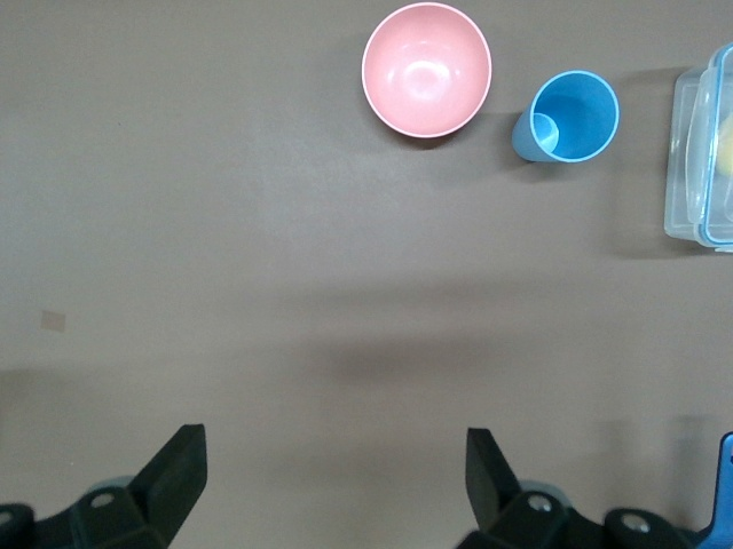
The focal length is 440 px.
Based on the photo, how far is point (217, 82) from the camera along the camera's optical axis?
0.516 metres

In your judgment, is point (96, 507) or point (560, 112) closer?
point (96, 507)

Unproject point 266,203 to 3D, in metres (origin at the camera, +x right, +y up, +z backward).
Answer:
(-0.124, 0.088, -0.533)

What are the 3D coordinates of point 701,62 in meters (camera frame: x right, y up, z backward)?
(0.380, 0.245, -0.502)

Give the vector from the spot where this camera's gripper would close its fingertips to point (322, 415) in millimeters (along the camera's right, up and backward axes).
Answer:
(-49, -119, -402)

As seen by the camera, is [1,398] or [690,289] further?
[1,398]

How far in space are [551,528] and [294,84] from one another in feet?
1.704

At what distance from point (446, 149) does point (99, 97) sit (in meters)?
0.416

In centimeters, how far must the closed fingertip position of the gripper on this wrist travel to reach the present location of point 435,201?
40.4

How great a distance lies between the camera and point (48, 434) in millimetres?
577

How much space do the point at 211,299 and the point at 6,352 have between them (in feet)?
0.915

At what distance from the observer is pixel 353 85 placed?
0.513 meters

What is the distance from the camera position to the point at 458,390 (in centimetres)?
55.8

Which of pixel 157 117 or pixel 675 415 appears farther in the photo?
pixel 675 415

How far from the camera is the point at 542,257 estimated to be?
53.4 centimetres

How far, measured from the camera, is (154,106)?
52.1 cm

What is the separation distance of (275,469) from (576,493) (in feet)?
1.294

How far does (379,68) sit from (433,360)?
348 millimetres

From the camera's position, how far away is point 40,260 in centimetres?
54.7

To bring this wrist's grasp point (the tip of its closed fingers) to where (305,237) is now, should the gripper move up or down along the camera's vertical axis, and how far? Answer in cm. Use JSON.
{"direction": "up", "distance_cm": 10.7}

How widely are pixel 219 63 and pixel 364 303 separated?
1.085 feet

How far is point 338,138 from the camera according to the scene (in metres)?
0.521

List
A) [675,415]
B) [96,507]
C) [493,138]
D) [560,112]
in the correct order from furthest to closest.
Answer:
[675,415]
[493,138]
[560,112]
[96,507]

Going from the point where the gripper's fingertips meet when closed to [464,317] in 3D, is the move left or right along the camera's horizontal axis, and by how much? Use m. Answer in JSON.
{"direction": "right", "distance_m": 0.128}

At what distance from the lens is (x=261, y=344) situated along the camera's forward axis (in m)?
0.555

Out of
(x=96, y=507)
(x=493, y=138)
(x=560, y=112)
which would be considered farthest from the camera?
(x=493, y=138)

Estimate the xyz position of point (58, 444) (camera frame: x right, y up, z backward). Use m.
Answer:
(-0.409, -0.222, -0.578)
